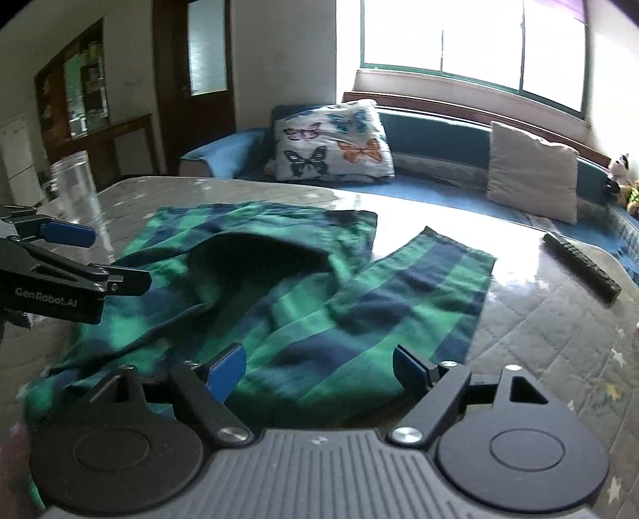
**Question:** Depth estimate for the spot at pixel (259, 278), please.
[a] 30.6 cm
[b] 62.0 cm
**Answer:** [a]

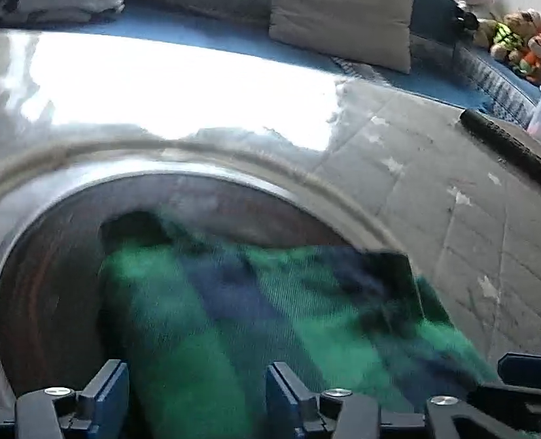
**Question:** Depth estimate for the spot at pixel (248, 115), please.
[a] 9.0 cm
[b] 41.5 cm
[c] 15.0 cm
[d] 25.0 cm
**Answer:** [b]

